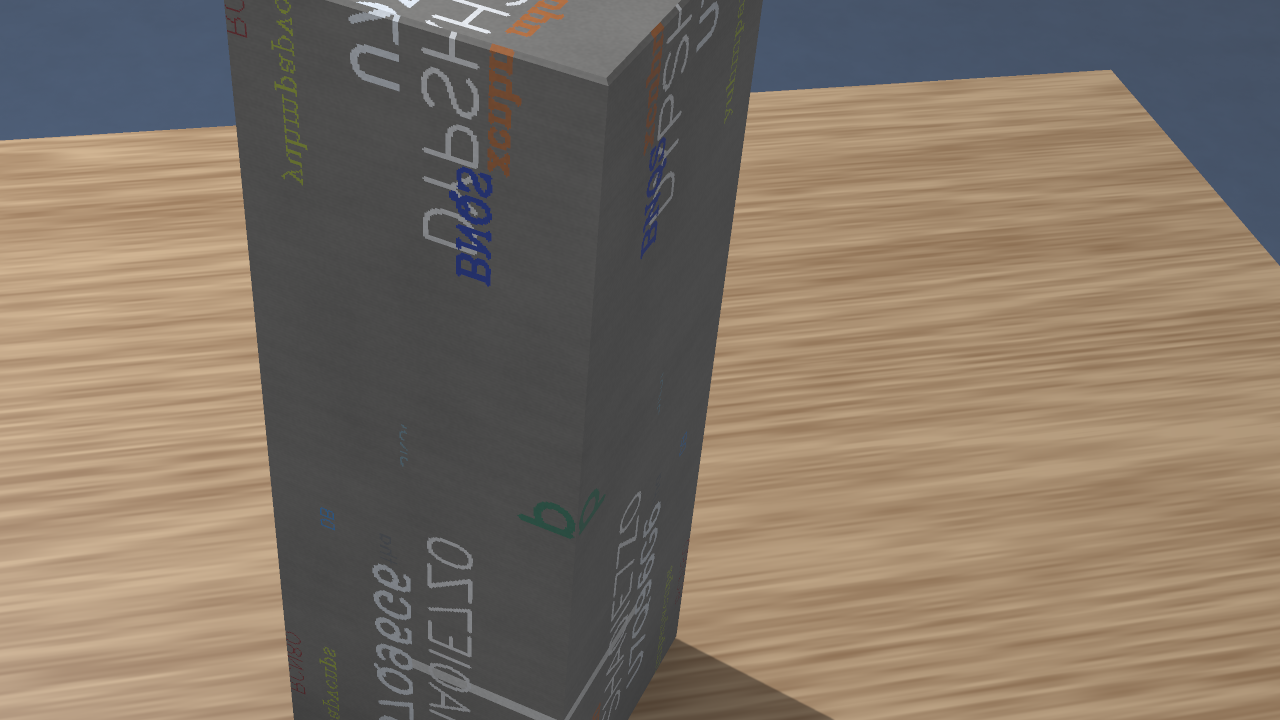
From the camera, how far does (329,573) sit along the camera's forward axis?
0.360 meters

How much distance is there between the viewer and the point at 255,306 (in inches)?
12.55

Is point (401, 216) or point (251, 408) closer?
point (401, 216)

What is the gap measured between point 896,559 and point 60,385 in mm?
252

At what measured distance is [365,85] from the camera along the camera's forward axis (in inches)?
10.80

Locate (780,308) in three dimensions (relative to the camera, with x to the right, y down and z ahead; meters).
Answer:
(0.047, -0.017, 0.549)

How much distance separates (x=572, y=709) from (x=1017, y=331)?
25.0 centimetres

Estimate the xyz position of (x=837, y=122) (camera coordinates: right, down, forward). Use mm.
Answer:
(76, -92, 640)

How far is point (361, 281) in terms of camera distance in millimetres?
302

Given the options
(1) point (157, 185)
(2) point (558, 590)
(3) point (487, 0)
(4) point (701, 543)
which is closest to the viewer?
(3) point (487, 0)

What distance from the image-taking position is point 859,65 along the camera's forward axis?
2.001 meters

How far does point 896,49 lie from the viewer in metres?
2.038

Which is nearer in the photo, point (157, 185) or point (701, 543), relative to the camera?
point (701, 543)

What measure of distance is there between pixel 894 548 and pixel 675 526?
9.9cm

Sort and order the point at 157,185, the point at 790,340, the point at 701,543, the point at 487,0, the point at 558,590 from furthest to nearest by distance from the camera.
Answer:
the point at 157,185
the point at 790,340
the point at 701,543
the point at 558,590
the point at 487,0

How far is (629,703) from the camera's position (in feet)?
1.348

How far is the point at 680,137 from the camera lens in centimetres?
29.7

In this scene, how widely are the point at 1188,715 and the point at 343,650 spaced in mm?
219

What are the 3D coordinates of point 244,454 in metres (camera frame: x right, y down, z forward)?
(-0.114, 0.027, 0.478)

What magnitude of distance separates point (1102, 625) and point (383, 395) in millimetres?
231

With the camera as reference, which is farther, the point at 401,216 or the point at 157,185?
the point at 157,185

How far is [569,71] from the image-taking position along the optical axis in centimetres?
25.6

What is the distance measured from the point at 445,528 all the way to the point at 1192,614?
23.2cm
